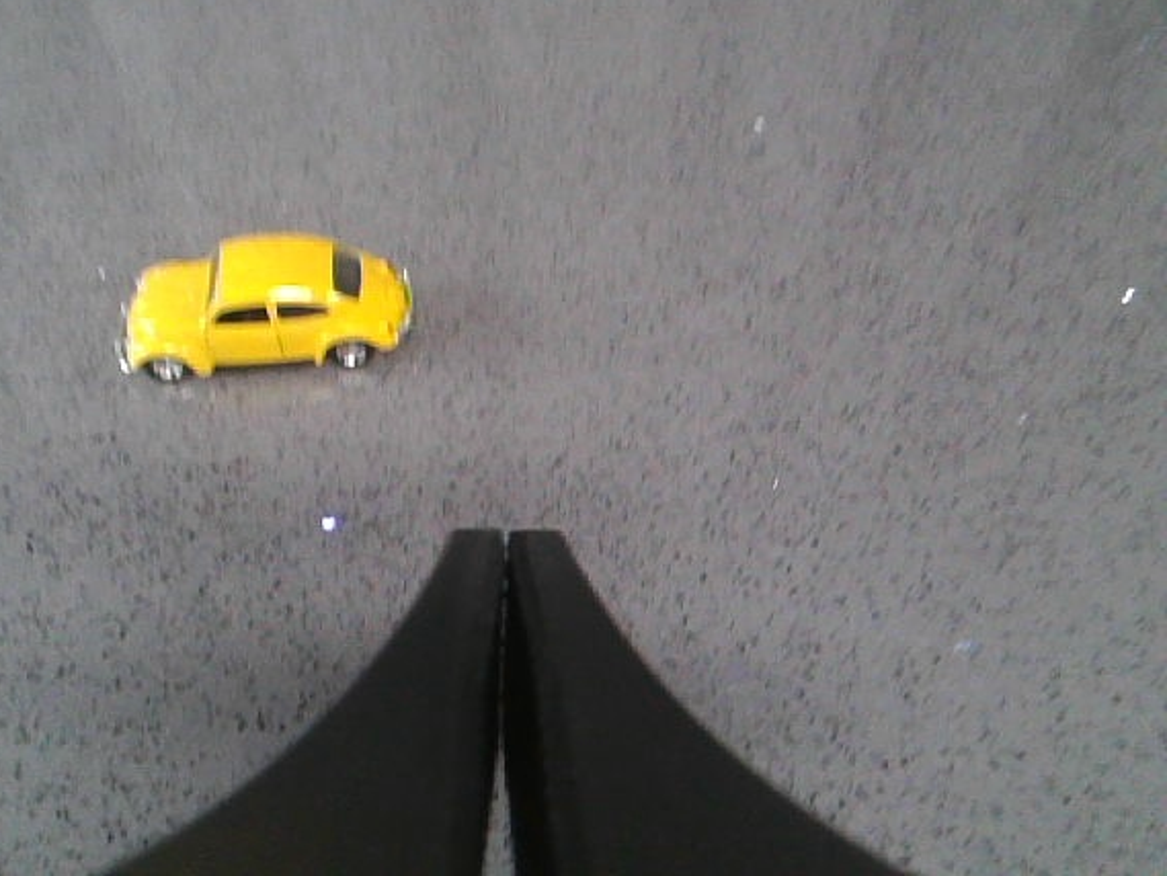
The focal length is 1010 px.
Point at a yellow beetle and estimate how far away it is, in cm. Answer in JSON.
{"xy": [275, 296], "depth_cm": 36.5}
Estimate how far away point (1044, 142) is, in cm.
46.6
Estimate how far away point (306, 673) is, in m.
0.31
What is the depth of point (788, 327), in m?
0.40
